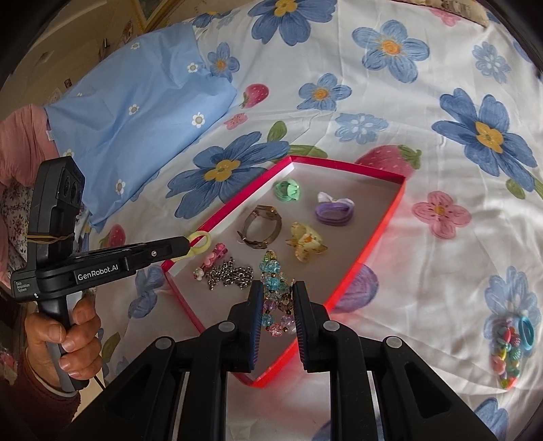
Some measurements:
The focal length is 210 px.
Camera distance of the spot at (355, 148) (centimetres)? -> roughly 35.6 centimetres
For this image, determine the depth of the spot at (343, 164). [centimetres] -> roughly 29.4 centimetres
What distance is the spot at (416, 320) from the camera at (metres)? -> roughly 0.141 metres
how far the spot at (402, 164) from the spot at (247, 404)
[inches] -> roughly 14.4 inches
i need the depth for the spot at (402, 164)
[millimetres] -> roughly 275 millimetres
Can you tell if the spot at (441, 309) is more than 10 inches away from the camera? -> no
